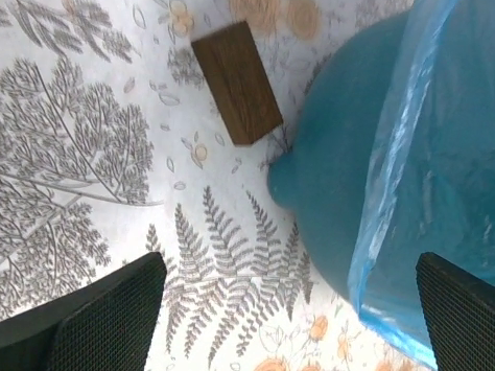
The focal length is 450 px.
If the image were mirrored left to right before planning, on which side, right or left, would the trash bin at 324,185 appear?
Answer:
left
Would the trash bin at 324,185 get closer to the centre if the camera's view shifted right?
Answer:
yes
